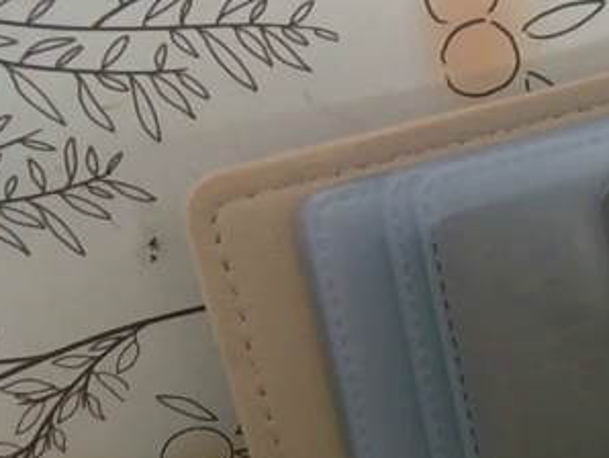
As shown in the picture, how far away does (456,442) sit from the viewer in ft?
0.313

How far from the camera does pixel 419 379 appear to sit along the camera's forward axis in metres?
0.094

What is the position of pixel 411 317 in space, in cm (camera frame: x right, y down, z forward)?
(1.3, 1.0, 9.3)

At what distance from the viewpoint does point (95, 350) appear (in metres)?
0.096

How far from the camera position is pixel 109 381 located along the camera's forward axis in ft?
0.318

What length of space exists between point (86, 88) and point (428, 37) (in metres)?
0.039

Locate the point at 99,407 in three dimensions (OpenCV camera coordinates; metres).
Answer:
(-0.024, 0.021, 0.097)

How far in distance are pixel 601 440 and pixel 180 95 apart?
0.211 feet

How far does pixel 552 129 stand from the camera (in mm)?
92

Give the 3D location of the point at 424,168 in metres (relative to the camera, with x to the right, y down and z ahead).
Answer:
(0.014, -0.007, 0.090)

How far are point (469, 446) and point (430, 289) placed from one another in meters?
0.020

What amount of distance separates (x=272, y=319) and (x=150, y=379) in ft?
0.054

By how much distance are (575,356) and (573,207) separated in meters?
0.018

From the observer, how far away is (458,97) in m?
0.094

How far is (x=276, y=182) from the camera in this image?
9.4 centimetres

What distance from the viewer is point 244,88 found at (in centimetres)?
9.2

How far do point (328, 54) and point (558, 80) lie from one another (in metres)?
0.028

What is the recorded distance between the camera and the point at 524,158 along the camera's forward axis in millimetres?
90
